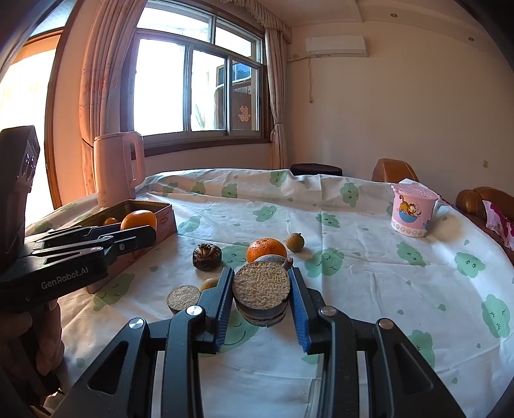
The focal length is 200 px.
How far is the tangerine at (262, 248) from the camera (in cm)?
22.6
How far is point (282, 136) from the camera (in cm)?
231.7
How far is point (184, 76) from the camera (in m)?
1.25
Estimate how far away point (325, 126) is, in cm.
222.1
